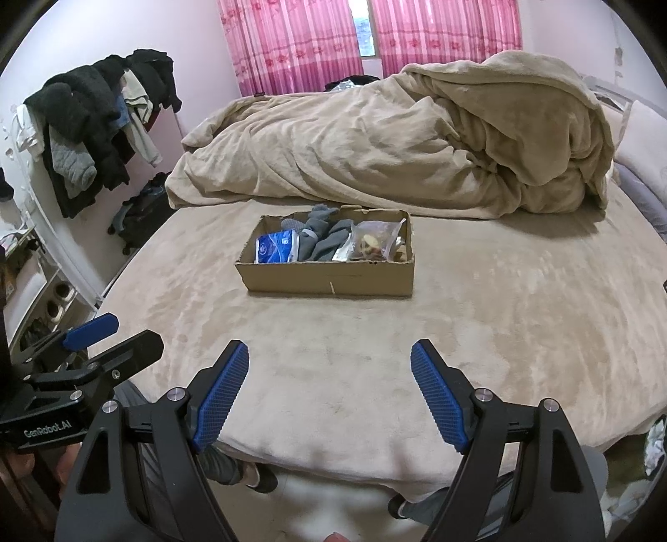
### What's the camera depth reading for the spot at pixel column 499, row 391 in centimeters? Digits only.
23.2

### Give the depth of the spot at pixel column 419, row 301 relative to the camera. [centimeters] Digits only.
34.0

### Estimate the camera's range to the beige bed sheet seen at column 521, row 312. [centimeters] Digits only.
29.2

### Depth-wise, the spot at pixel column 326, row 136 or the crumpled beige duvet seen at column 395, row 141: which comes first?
crumpled beige duvet seen at column 395, row 141

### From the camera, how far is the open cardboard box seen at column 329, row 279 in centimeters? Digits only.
34.4

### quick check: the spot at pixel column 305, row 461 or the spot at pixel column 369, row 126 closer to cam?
spot at pixel column 305, row 461

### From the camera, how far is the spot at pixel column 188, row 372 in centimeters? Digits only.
31.4

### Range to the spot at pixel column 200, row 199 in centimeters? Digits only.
67.7

